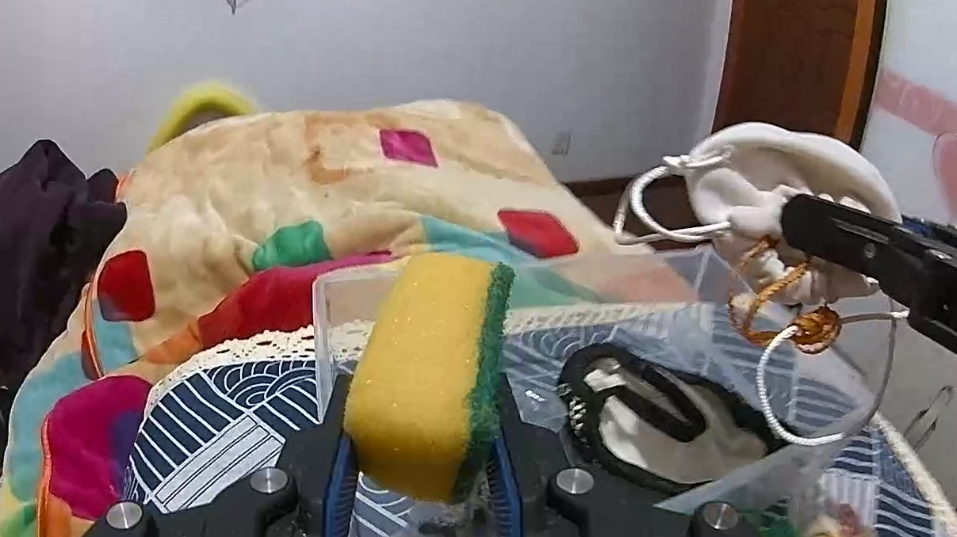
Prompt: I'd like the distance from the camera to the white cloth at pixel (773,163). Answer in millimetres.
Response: Approximately 133 mm.

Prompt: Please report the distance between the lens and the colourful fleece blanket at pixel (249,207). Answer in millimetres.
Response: It's about 605 mm away.

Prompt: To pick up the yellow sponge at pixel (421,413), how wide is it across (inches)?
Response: Around 1.1 in across.

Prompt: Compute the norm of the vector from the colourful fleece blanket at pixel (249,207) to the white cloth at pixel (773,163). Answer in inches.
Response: Looks like 23.1 in.

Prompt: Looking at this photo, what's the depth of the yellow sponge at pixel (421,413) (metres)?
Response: That's 0.089 m.

